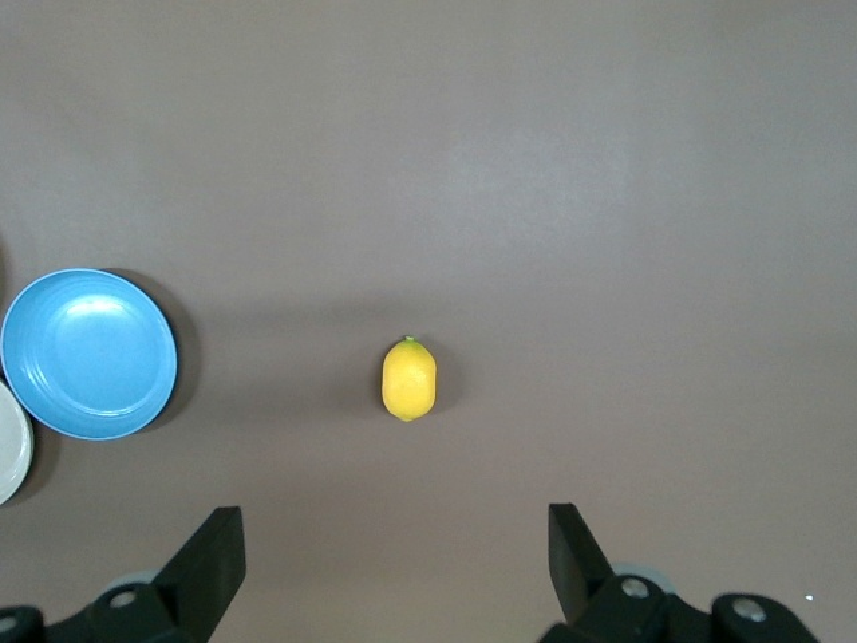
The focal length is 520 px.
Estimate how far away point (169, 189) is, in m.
0.574
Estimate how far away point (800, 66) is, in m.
0.545
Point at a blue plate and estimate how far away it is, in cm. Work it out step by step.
Pixel: (87, 344)
Endpoints: (88, 269), (88, 438)
Size in pixels = 438 − 269 = 169 px
True size ≈ 19.5 cm
Depth = focal length × true size ÷ size in pixels = 520 × 19.5 ÷ 169 = 60.0 cm
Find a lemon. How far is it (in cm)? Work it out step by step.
Pixel: (409, 362)
Endpoints: (409, 336), (409, 421)
Size in pixels = 421 − 336 = 85 px
True size ≈ 9.2 cm
Depth = focal length × true size ÷ size in pixels = 520 × 9.2 ÷ 85 = 56.3 cm
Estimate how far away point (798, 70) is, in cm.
54.6
